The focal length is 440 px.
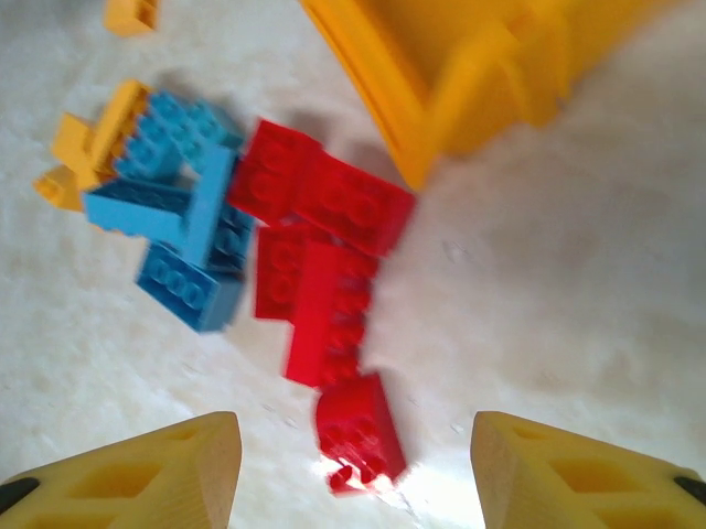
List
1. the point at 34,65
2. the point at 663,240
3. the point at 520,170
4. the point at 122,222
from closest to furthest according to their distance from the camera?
the point at 663,240 → the point at 520,170 → the point at 122,222 → the point at 34,65

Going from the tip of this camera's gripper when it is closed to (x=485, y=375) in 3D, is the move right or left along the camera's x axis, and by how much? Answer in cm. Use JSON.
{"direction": "right", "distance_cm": 5.6}

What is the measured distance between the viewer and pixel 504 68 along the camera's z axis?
122 mm

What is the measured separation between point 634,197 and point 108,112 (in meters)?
0.294

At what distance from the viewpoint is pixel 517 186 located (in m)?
0.183

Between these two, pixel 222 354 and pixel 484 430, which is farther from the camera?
pixel 222 354

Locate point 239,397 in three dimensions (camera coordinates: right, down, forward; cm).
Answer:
(-6.5, 7.3, 24.8)

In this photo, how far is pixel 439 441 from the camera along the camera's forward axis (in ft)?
0.629

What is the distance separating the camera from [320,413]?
0.203 m

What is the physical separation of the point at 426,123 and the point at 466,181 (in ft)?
0.183

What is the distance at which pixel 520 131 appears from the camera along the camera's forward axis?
18.4 centimetres

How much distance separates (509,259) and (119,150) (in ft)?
0.822

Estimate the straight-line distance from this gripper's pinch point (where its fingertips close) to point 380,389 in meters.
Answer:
0.113

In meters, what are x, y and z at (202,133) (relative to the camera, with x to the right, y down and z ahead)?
(-0.086, -0.077, 0.246)

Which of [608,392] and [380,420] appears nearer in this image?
[608,392]

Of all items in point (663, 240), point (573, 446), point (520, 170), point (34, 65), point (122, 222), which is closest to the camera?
point (573, 446)

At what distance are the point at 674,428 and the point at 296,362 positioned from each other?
0.146 metres

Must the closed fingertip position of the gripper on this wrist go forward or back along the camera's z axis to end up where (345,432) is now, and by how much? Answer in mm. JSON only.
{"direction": "forward", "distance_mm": 100}

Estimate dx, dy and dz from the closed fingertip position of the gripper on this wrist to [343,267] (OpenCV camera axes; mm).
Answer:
(-5, -36, 97)

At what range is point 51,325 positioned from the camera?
34.6 cm

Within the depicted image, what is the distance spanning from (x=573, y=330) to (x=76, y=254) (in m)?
0.347

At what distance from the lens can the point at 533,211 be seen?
179mm

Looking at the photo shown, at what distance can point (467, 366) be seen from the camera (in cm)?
18.8

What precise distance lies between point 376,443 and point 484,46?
0.154m

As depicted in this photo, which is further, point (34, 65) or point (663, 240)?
point (34, 65)

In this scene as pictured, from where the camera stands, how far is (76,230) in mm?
338

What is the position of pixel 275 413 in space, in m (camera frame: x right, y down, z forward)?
(-0.042, 0.079, 0.235)
